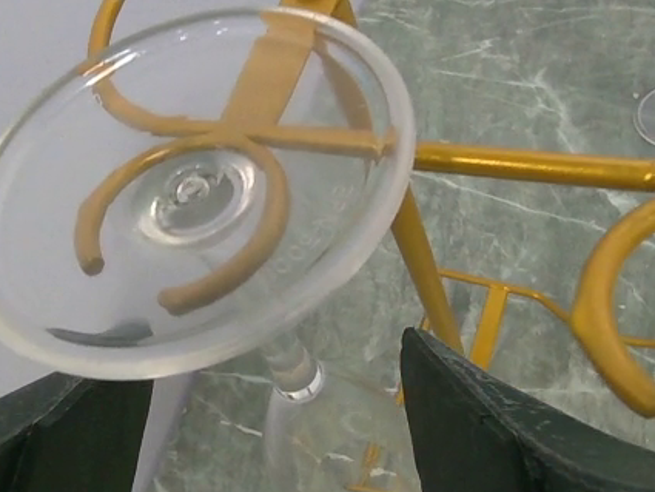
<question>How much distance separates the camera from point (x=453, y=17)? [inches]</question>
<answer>About 23.8 inches.</answer>
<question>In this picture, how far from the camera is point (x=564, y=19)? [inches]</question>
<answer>Depth: 22.1 inches.</answer>
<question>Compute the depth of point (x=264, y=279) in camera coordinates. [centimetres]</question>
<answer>The depth is 7.9 centimetres.</answer>
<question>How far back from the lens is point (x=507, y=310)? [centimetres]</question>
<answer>Roughly 42.6 centimetres.</answer>
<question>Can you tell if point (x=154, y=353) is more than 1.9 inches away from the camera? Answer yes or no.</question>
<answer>Yes.</answer>
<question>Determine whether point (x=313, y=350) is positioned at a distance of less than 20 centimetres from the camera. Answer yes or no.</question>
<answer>No.</answer>
